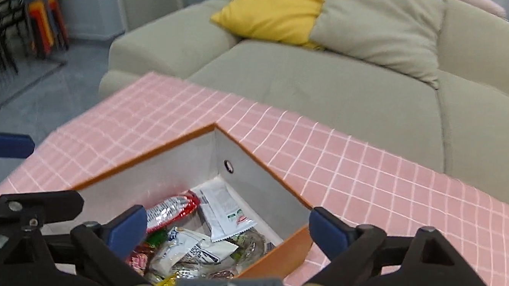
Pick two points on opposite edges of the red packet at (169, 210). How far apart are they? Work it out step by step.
Physical size ~ 3.4 cm
Opposite edges: (164, 200), (175, 222)
Size in the image = sqrt((175 - 164)**2 + (222 - 200)**2) = 25 px
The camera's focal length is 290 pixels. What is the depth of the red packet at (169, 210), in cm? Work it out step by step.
Distance = focal length * physical size / size in the image = 290 * 3.4 / 25 = 39.4 cm
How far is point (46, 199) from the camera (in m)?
0.122
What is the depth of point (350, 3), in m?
0.795
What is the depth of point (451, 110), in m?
0.626
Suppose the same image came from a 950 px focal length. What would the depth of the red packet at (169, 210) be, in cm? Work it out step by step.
Distance = focal length * physical size / size in the image = 950 * 3.4 / 25 = 129.2 cm
